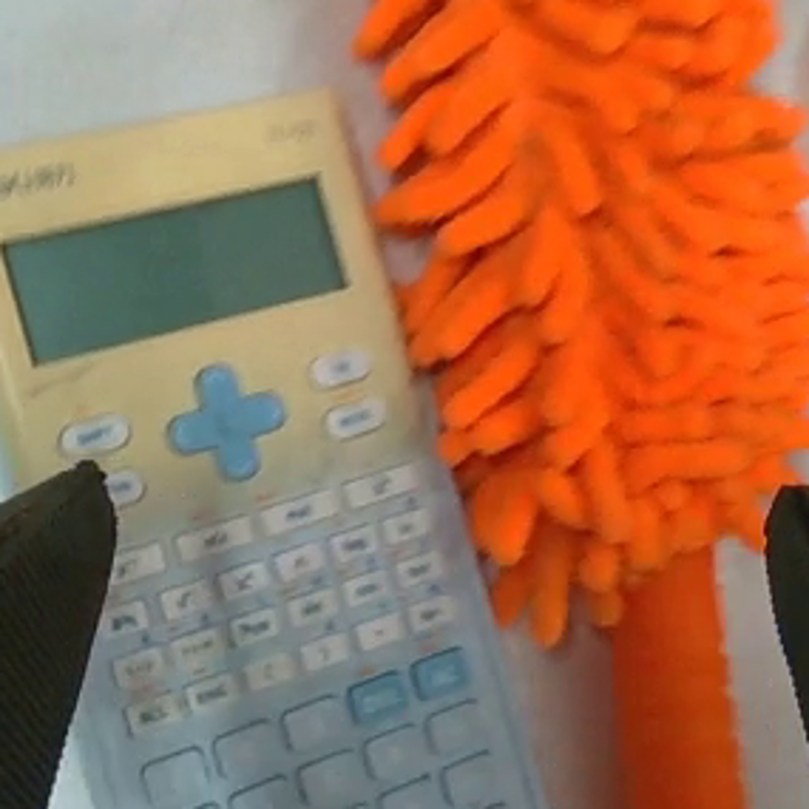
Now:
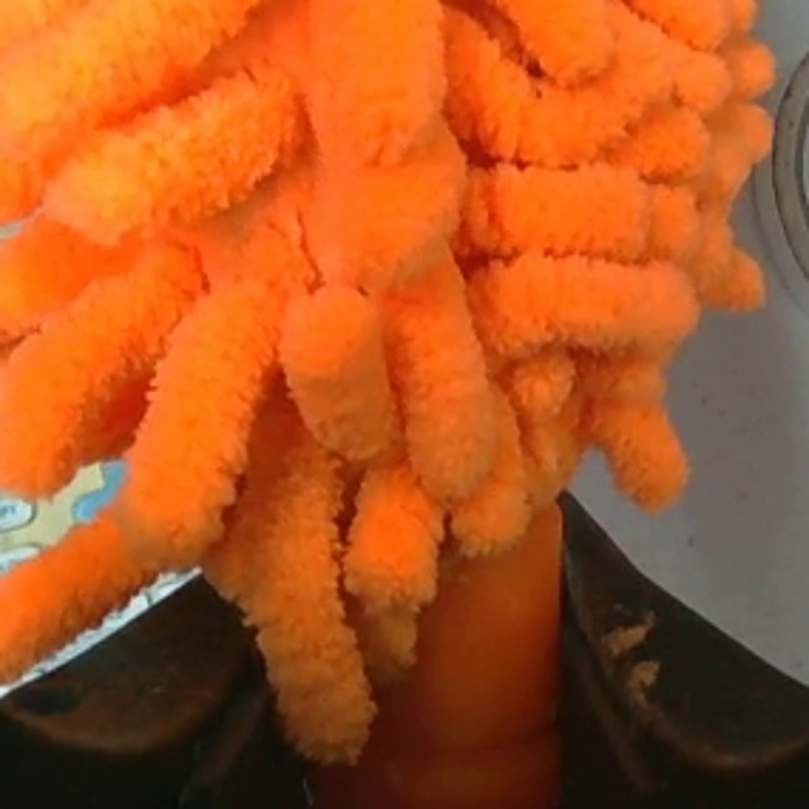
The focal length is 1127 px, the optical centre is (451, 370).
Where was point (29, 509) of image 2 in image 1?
[125, 431]
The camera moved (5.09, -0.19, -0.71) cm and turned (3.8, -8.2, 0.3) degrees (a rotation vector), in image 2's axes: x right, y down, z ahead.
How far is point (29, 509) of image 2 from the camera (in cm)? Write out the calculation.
Match in image 1: (125, 431)
Lens distortion: small
Without the rotation = (125, 431) rotated by (-3.8, 8.2, -0.3) degrees = (293, 505)
Parallax in x = 293 - 29 = 264 px
Pixels from centre = 293 - 451 = -158 px
Depth = (focal length * move right - pixels from centre * move ahead) / parallax = (1127 * 5.09 - (-158) * (-0.71)) / 264 = (5736.43 - 112.18) / 264 = 5624.25 / 264 = 21.3 cm
